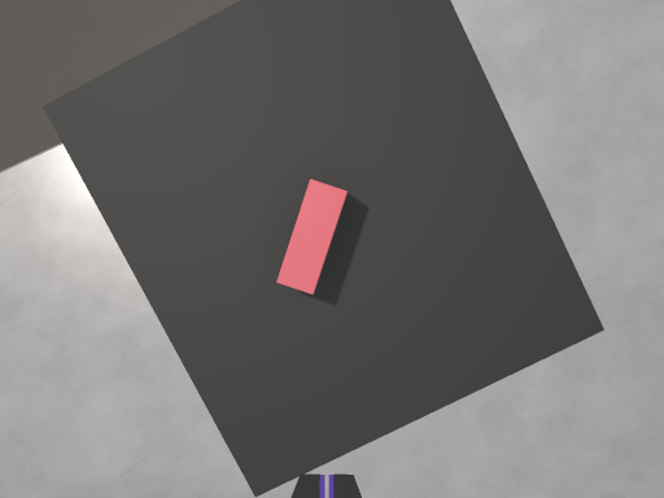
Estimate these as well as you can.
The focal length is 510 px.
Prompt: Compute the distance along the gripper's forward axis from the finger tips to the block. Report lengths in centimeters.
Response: About 29.8 cm.

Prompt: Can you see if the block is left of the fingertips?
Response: yep

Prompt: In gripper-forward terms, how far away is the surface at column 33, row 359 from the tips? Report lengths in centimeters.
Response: Approximately 33.8 cm.

